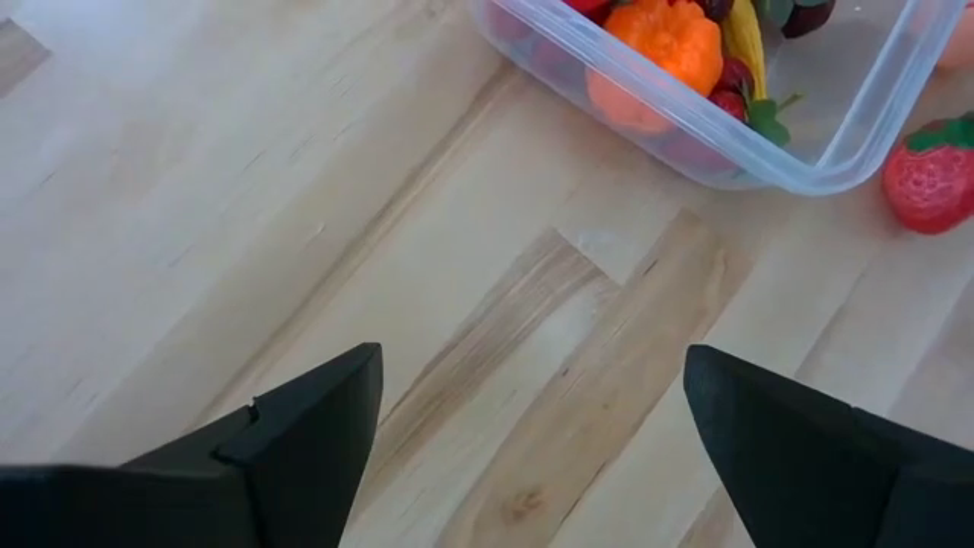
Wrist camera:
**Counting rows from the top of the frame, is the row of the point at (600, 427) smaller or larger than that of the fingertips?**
Larger.

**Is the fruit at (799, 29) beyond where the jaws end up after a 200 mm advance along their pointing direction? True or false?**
False.

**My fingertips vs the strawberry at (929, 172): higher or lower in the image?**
Lower.

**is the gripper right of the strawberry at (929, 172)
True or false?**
False.

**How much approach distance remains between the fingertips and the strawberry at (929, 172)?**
Roughly 12.0 cm.

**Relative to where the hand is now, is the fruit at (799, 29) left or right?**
Right.

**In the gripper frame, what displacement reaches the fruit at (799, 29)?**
13.2 cm right / 8.8 cm up / 15.6 cm forward.

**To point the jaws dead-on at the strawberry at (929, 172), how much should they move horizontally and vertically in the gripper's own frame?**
18.0 cm right / 2.7 cm up.

